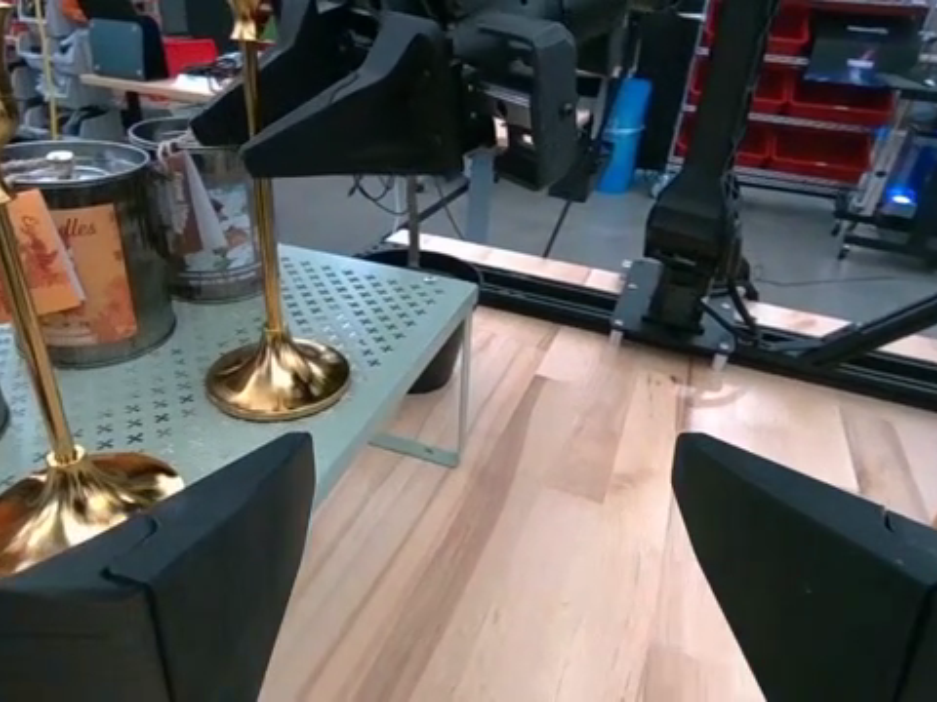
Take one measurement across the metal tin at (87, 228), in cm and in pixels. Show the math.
Physical size ~ 11.0 cm
Edge pixels: (71, 141), (113, 361)
Apparent size = sqrt((113 - 71)**2 + (361 - 141)**2) = 224 px
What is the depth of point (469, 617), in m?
0.372
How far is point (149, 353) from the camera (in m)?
0.320
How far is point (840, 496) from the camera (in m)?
0.079
